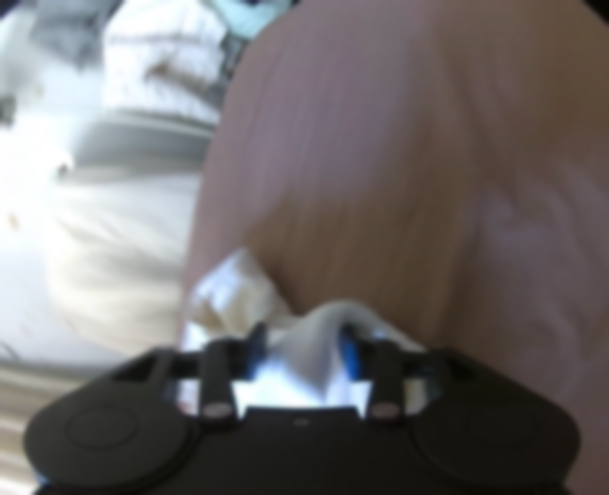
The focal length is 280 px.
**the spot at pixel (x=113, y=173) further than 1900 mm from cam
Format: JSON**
{"answer": false}

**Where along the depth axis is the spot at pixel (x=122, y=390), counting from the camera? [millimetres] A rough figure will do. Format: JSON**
{"answer_mm": 58}

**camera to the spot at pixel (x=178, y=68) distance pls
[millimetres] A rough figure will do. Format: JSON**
{"answer_mm": 813}

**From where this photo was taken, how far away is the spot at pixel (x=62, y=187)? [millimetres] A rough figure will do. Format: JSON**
{"answer_mm": 719}

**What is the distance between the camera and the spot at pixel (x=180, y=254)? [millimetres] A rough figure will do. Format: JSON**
{"answer_mm": 964}

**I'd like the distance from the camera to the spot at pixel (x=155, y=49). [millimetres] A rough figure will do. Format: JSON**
{"answer_mm": 712}

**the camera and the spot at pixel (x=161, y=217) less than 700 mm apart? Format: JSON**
{"answer": false}

